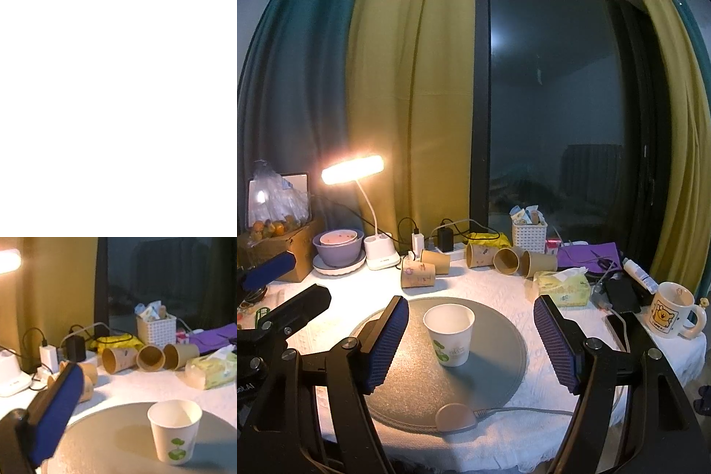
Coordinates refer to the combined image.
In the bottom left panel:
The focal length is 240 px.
Input: Who's farther from the camera here, the spot at (x=15, y=398) or the white paper cup at (x=176, y=433)?
Output: The spot at (x=15, y=398).
Input: How far is the spot at (x=37, y=250) to the white paper cup at (x=176, y=433)?
Output: 0.505 meters.
Input: For this image, is the camera closer to the spot at (x=192, y=387) or not, when compared with the spot at (x=184, y=301)?
Output: Yes.
Input: What is the depth value of the spot at (x=37, y=250)?
Output: 0.524 meters.
Input: Quick one: depth of the spot at (x=168, y=283)?
Output: 0.942 meters.
Input: Please tell me the depth of the spot at (x=212, y=297) as seen from the camera.
Output: 1.203 meters.
Input: distance from camera to the spot at (x=229, y=237)?
Output: 1.065 meters.
